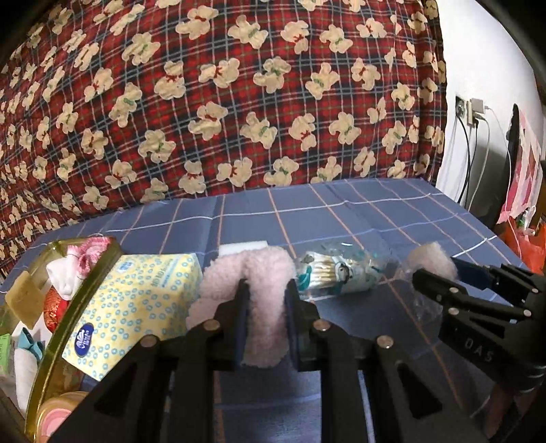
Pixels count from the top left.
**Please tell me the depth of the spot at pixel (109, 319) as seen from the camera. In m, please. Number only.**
0.110

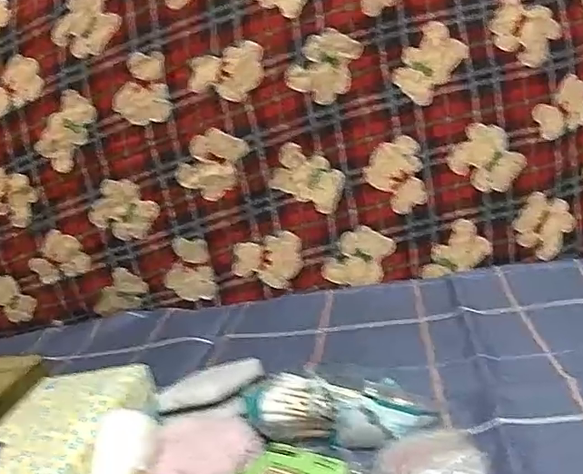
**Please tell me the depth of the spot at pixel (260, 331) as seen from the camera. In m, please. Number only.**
0.515

